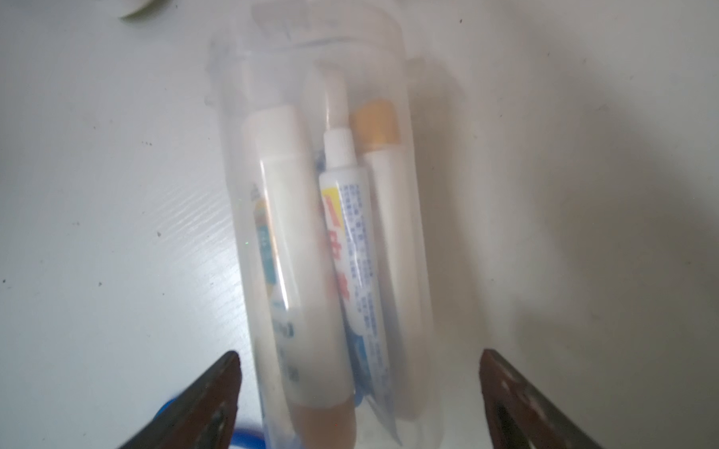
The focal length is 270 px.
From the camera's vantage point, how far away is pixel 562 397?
144mm

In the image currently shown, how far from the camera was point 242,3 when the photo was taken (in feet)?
0.543

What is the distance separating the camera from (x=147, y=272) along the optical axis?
0.510 ft

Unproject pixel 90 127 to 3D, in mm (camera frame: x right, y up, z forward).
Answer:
(-169, 57, 164)

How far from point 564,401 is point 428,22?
8.38 inches

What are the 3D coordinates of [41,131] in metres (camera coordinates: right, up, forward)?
(-0.202, 0.055, 0.165)

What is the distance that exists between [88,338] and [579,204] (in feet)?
0.943

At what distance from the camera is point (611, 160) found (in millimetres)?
152

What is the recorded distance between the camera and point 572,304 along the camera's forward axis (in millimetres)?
147

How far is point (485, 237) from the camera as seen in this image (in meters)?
0.150

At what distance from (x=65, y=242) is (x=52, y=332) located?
4.9 cm

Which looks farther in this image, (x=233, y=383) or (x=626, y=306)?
(x=626, y=306)

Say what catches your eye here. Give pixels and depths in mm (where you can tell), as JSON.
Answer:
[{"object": "orange-yellow cap", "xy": [376, 123]}, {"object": "white mini bottle", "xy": [287, 212]}, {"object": "small printed tube", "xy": [351, 237]}, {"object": "white tabletop", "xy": [71, 188], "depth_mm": 161}, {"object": "clear plastic jar", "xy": [324, 47]}]

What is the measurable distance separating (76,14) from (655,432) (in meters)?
0.409

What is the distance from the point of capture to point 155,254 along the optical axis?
15.6cm

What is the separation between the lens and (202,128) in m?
0.160

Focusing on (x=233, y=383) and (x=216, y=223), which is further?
(x=216, y=223)

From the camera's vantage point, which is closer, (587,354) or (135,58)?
(587,354)
